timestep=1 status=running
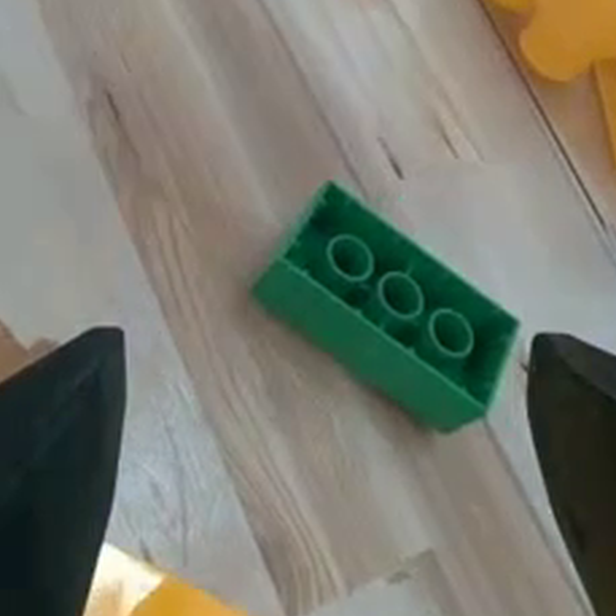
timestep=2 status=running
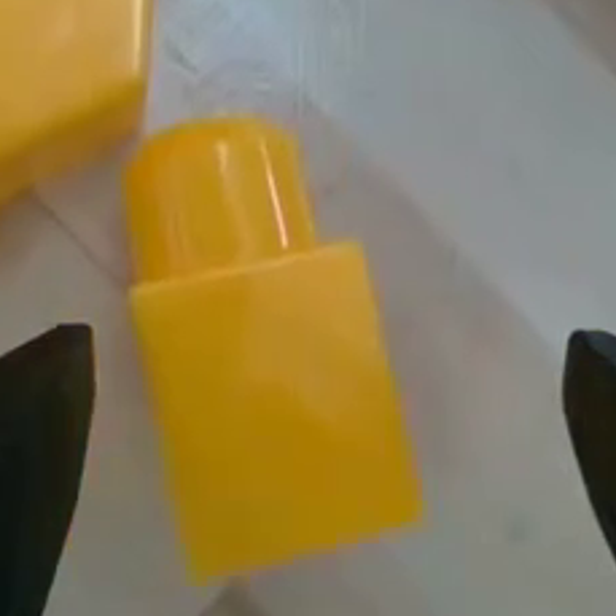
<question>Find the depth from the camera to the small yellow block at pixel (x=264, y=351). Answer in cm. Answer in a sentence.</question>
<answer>The depth is 11.2 centimeters.</answer>
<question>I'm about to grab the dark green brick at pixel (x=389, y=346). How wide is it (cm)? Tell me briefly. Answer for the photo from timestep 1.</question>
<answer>Somewhere near 3.7 centimeters.</answer>
